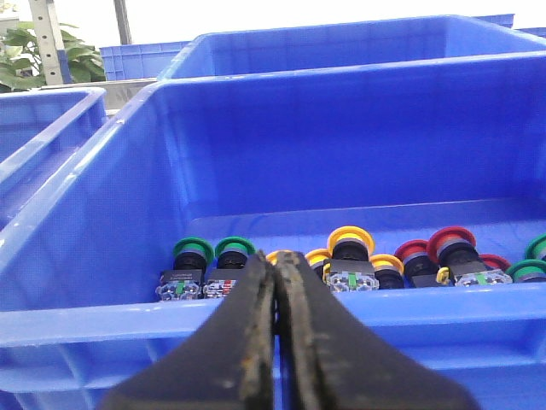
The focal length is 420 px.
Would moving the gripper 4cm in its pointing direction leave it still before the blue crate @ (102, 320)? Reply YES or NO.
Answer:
NO
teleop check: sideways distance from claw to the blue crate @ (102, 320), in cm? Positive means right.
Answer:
-5.6
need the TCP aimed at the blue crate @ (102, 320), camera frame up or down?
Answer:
down
